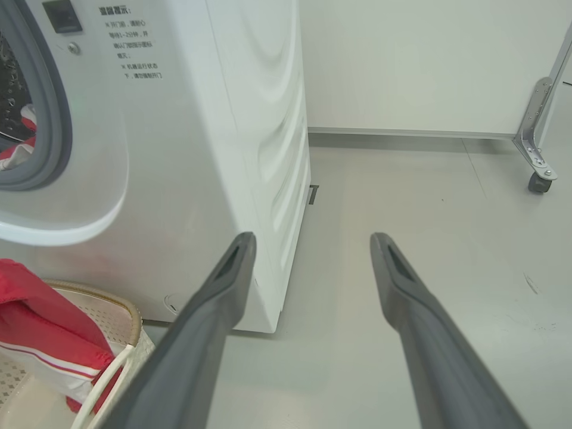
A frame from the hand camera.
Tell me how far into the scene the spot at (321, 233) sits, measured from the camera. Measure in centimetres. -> 68.5
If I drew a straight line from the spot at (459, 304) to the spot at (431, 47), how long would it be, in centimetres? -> 59.0
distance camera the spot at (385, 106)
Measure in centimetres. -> 80.7
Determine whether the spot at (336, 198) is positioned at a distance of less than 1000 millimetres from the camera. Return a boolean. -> True
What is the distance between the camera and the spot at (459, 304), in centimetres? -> 50.9
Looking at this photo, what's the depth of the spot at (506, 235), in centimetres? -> 61.7
